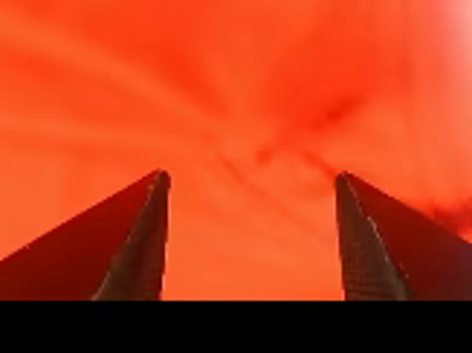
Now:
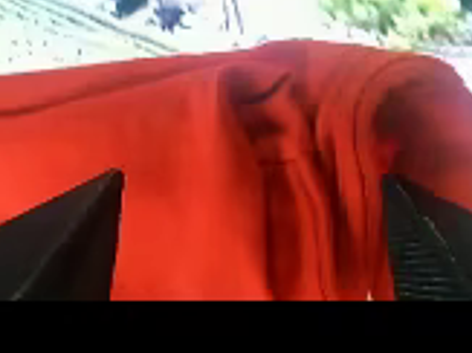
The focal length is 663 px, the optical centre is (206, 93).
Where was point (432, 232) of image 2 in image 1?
on the gripper
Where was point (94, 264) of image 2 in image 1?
on the gripper
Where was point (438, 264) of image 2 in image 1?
on the gripper
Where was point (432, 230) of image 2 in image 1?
on the gripper
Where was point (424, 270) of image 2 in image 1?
on the gripper
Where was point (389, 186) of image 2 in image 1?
on the gripper
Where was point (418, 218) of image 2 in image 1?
on the gripper
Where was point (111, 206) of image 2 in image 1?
on the gripper
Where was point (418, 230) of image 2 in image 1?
on the gripper
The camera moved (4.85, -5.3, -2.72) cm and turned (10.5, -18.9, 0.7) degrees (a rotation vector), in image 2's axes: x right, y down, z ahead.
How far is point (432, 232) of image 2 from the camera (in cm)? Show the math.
Same point in image 1: it moves with the camera, so can't triangulate
Depth ≈ 13.2 cm
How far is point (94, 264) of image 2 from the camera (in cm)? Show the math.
Same point in image 1: it moves with the camera, so can't triangulate
Depth ≈ 14.5 cm
